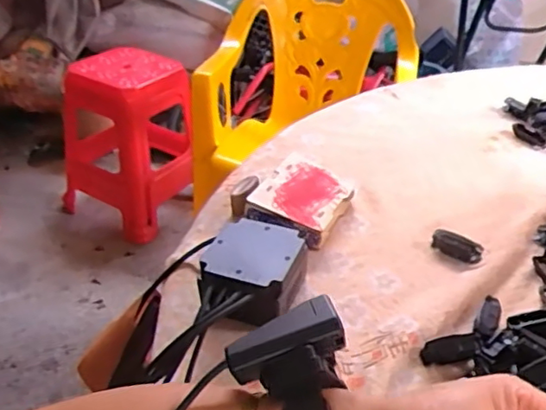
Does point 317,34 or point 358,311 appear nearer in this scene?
point 358,311

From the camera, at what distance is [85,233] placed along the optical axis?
187.3 cm

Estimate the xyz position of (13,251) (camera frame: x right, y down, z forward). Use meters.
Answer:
(-0.812, 0.145, 1.795)

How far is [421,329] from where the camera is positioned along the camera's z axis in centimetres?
47.3

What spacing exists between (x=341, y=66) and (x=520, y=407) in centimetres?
154.5

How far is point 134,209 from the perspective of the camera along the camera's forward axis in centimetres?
182.9

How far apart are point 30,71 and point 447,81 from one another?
1.902 metres

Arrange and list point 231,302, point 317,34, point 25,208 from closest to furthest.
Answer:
point 231,302
point 317,34
point 25,208

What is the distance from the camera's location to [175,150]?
2080 millimetres

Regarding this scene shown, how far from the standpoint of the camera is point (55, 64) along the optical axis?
2.323 metres

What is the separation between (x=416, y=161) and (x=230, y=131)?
89.7cm

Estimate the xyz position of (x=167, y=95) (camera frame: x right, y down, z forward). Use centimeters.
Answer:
(-32.2, -33.3, 174.7)

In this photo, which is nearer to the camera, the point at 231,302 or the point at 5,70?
the point at 231,302

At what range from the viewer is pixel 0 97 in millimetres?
2404

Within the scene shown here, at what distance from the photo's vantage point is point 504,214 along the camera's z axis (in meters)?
0.621

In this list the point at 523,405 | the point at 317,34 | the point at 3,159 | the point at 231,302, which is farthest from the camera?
the point at 3,159

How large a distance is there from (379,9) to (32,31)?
4.970 ft

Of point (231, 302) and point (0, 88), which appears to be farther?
point (0, 88)

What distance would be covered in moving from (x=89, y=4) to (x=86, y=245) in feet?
3.452

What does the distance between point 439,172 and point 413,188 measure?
5.4cm

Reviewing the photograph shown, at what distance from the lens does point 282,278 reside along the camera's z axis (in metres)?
0.464

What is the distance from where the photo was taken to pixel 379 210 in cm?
63.0

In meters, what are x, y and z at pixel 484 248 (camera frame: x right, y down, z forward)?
(0.208, 0.043, 0.565)
